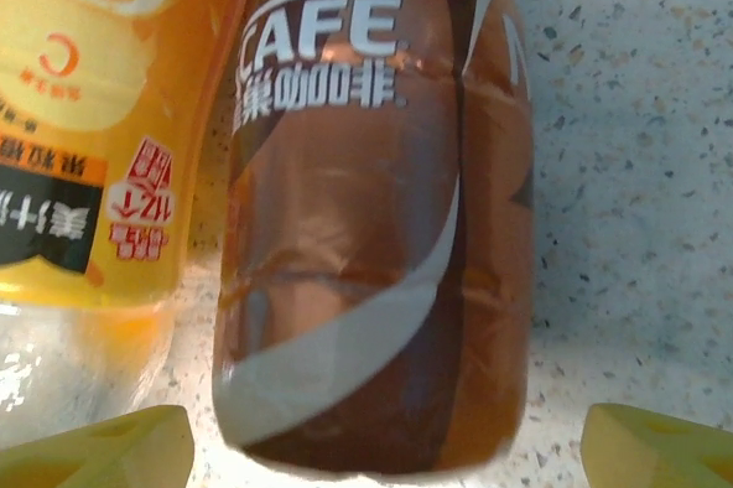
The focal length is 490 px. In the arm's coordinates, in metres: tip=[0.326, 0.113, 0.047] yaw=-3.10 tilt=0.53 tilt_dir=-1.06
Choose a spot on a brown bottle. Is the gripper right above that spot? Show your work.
Brown bottle: at (377, 257)
Going straight down, the gripper lands at: (385, 429)
Offset right in the image ≈ 0.006 m
Offset up in the image ≈ 0.033 m
Image right, in the arm's axes = (cos(yaw), sin(yaw)) = (cos(-3.10), sin(-3.10)) = (-0.999, -0.042)
Image up, in the arm's axes = (-sin(yaw), cos(yaw)) = (0.042, -0.999)
Move = offset right × image right + offset up × image up = 0.006 × (-0.999, -0.042) + 0.033 × (0.042, -0.999) = (-0.005, -0.033) m
New position = tip + move = (0.326, 0.113) + (-0.005, -0.033) = (0.321, 0.080) m
Length of the move = √((-0.005)² + (-0.033)²) = 0.033 m
Lined up (within 0.02 m)? 0.033 ≥ 0.02, so no
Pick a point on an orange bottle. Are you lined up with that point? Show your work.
Orange bottle: at (92, 133)
Going straight down, the gripper lands at: (385, 429)
Offset right in the image ≈ -0.056 m
Offset up in the image ≈ 0.058 m
Image right, in the arm's axes = (cos(yaw), sin(yaw)) = (cos(-3.10), sin(-3.10)) = (-0.999, -0.042)
Image up, in the arm's axes = (-sin(yaw), cos(yaw)) = (0.042, -0.999)
Move = offset right × image right + offset up × image up = -0.056 × (-0.999, -0.042) + 0.058 × (0.042, -0.999) = (0.058, -0.056) m
New position = tip + move = (0.326, 0.113) + (0.058, -0.056) = (0.384, 0.057) m
Length of the move = √(0.058² + (-0.056)²) = 0.081 m
Lined up (within 0.02 m)? 0.081 ≥ 0.02, so no
